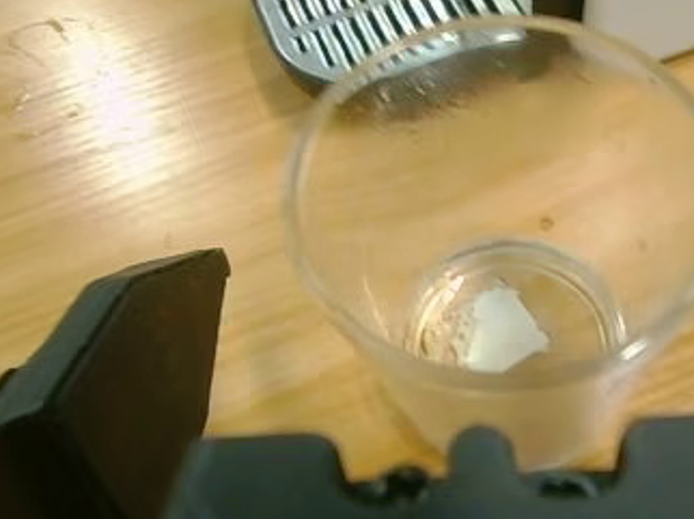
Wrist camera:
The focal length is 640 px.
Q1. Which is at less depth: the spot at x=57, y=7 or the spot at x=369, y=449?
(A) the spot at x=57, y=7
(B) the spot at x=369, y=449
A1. B

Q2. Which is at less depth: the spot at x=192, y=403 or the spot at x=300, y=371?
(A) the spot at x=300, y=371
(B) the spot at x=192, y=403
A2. B

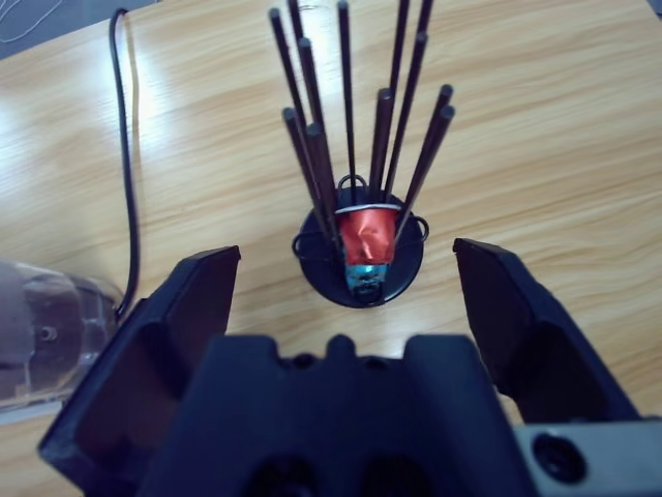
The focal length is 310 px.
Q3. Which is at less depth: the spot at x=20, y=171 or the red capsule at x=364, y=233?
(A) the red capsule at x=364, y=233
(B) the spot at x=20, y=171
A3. A

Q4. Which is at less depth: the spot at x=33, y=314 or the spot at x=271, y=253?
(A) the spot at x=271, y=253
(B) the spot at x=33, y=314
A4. B

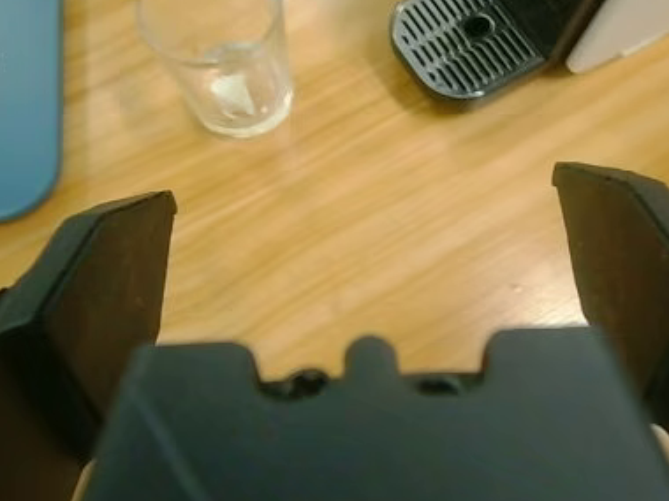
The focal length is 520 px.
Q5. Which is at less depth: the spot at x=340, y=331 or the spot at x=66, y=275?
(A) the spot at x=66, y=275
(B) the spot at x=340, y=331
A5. A

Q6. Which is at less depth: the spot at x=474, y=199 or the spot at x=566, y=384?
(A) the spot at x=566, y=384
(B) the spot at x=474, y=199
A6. A

